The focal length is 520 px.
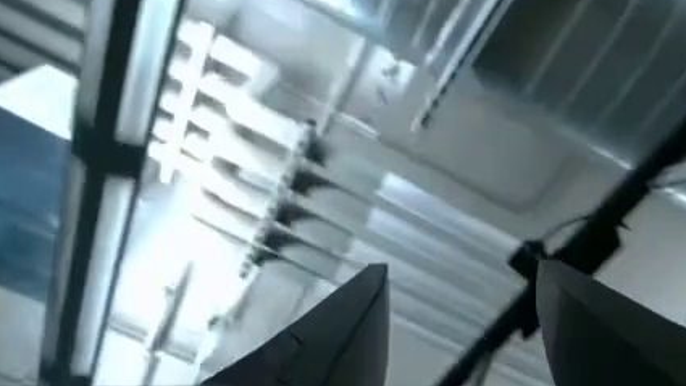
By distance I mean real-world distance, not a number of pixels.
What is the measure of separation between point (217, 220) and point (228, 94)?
55.1 centimetres

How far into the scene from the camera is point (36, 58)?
2.020 metres

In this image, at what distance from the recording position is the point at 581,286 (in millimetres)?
86

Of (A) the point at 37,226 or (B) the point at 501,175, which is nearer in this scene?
(A) the point at 37,226

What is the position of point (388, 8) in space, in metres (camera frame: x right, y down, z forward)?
(0.168, -0.667, 1.889)

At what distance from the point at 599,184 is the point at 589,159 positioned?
156 millimetres

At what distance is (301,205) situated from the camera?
2.206 m

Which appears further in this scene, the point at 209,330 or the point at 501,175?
the point at 209,330

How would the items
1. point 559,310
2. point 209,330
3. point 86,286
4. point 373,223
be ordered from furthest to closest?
1. point 209,330
2. point 373,223
3. point 86,286
4. point 559,310

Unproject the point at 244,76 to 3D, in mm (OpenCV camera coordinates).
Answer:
(-374, -453, 2102)

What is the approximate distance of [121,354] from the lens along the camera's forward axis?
340.8 centimetres

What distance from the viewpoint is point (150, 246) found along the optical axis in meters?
2.779

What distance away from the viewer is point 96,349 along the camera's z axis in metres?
2.298

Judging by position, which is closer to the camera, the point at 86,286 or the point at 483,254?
the point at 86,286

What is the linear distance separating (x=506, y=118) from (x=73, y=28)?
1632 millimetres

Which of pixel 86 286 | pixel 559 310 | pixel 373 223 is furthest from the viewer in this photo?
pixel 373 223

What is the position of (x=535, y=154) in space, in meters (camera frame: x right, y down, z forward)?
(0.836, -0.169, 2.186)

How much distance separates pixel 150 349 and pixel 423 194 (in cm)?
214.8

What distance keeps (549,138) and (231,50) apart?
1.319m

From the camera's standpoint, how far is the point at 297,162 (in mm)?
2096

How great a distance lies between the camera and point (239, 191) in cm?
221.9

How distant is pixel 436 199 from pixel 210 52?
104.6 centimetres

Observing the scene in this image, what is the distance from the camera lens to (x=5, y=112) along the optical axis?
182.7 cm
